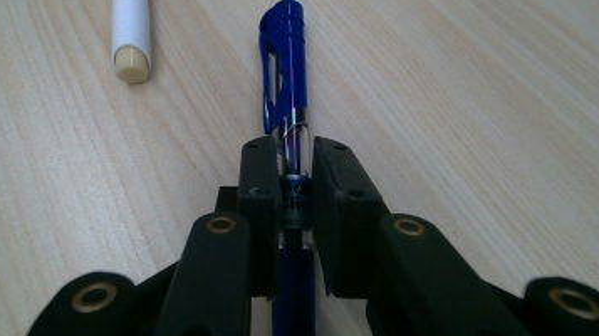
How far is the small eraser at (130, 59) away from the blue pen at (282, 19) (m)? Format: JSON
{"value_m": 0.052}
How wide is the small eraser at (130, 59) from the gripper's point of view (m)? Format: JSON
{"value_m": 0.011}
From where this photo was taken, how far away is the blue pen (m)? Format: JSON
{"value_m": 0.107}
